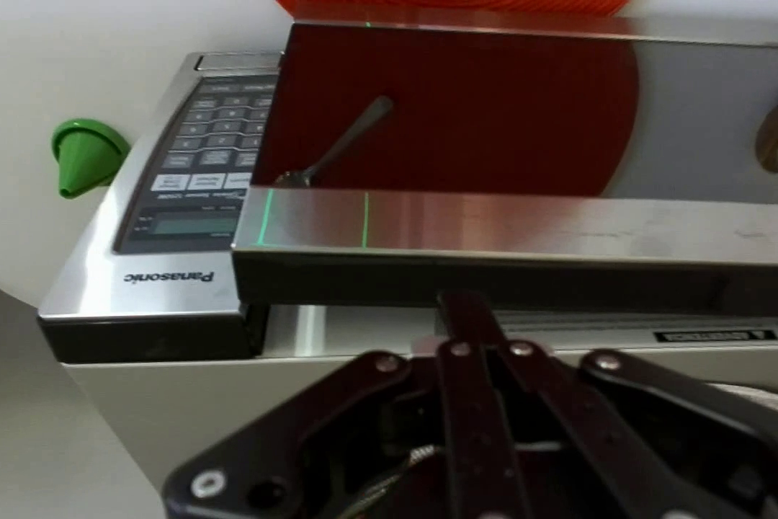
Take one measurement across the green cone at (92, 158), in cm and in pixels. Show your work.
True span ≈ 6.4 cm
Edge pixels: (86, 118), (97, 187)
Apparent span = √((97 - 86)² + (187 - 118)²) = 70 px
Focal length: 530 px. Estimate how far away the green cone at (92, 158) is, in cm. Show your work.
Distance from the camera = focal length × true span / apparent span = 530 × 6.4 / 70 = 48.5 cm
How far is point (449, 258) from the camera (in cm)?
20.3
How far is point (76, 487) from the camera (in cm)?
65.7
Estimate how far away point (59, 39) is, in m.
0.43
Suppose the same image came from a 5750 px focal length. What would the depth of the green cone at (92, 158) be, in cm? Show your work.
Distance from the camera = focal length × true span / apparent span = 5750 × 6.4 / 70 = 525.7 cm
